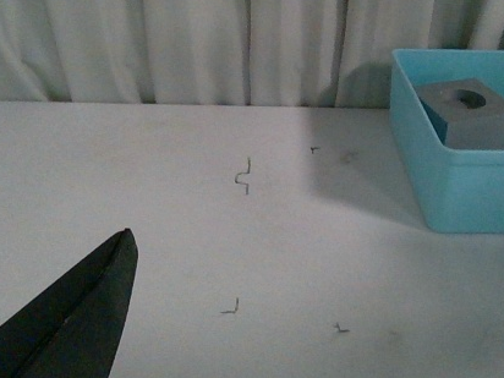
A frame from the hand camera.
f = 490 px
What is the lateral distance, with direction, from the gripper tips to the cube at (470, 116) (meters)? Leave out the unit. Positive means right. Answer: +0.185
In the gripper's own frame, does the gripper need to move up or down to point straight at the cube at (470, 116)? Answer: down
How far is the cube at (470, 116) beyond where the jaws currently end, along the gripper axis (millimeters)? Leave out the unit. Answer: 361
